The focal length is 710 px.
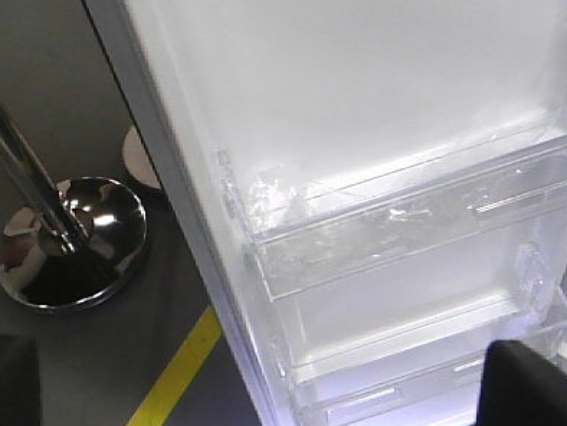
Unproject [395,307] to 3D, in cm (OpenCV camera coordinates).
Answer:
(11.0, 9.3, 70.8)

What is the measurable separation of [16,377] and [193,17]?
0.293 metres

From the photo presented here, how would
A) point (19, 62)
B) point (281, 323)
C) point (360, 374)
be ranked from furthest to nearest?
point (19, 62)
point (360, 374)
point (281, 323)

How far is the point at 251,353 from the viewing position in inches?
26.47

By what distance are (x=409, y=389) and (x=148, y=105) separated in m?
0.437

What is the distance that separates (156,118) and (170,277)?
94.5 centimetres

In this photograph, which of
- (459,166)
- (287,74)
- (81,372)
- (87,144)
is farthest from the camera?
(87,144)

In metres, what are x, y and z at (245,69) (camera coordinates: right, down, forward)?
(-0.023, -0.085, 0.422)

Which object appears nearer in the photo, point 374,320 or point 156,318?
point 374,320

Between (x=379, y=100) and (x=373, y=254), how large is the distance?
10.4 centimetres

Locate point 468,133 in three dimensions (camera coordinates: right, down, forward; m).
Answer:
(0.137, -0.059, 0.531)

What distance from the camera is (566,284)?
0.791 m

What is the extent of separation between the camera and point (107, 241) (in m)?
1.340

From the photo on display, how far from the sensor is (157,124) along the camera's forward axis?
0.414 metres

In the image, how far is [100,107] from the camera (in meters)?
1.647

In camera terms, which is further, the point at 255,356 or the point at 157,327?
the point at 157,327

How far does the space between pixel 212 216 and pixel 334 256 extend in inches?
3.34

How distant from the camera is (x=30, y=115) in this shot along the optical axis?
1666 mm

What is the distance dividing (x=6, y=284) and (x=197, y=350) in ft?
1.294

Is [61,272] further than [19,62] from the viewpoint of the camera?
No

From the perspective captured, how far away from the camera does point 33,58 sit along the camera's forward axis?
1.809 metres

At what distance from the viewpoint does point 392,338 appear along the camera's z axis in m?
0.726

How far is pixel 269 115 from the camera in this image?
1.506 ft
